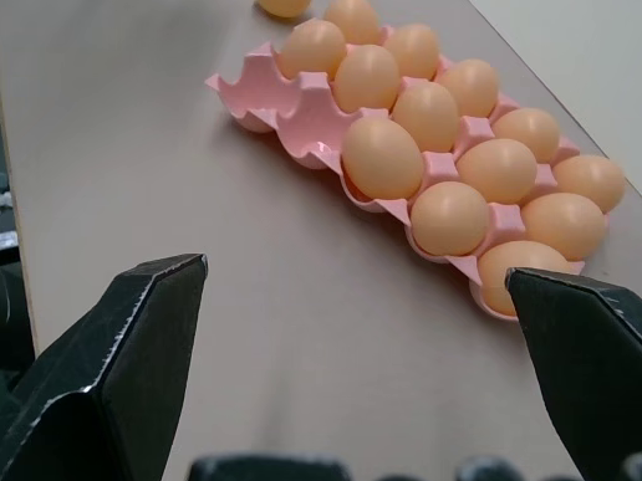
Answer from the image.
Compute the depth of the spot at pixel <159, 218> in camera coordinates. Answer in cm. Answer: Around 25.9 centimeters.
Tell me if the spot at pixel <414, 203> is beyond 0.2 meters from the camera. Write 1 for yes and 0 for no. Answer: 1
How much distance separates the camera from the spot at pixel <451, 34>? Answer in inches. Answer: 16.5 inches or so.
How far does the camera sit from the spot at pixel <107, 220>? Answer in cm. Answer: It's roughly 25.3 centimeters from the lens.
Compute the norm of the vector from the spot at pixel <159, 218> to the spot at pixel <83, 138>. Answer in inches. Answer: About 2.8 inches apart.
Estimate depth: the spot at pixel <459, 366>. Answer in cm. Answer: About 24.2 centimeters.
